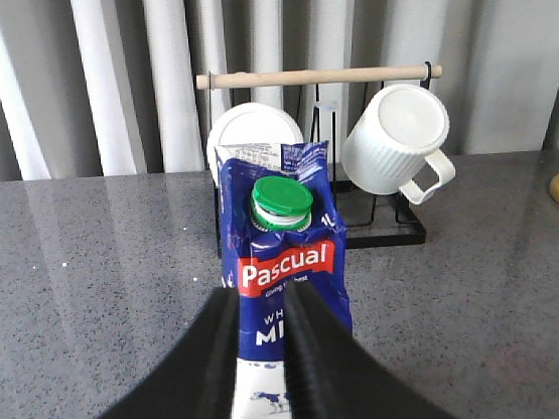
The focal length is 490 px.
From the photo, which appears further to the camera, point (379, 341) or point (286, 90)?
point (286, 90)

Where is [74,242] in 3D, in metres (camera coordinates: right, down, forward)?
(-0.225, 0.036, 0.542)

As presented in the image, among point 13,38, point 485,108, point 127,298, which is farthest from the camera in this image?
point 485,108

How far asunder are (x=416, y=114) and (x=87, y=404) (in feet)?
1.188

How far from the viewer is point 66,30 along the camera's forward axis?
601 mm

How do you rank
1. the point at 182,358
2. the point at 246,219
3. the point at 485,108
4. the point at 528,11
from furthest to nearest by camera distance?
the point at 485,108 → the point at 528,11 → the point at 246,219 → the point at 182,358

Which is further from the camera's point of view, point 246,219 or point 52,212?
point 52,212

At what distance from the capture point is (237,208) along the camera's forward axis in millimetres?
238

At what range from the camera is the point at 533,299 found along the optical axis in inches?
18.18

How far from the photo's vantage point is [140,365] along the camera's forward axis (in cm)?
39.7

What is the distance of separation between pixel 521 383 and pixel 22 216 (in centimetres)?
54.3

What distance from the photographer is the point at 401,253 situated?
20.48 inches

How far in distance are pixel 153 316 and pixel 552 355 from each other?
1.090 feet

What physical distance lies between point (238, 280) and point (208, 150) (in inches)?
8.63

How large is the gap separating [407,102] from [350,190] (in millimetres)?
187

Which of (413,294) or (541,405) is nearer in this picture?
(541,405)

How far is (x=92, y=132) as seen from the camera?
675 mm

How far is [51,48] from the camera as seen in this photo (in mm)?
598

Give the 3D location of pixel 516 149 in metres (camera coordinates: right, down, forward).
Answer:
(0.349, -0.089, 0.736)

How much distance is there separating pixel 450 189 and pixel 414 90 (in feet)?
0.715

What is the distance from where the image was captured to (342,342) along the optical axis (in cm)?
8.4

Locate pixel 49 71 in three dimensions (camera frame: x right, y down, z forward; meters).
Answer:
(-0.284, -0.171, 0.606)

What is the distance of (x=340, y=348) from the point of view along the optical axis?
3.25 inches
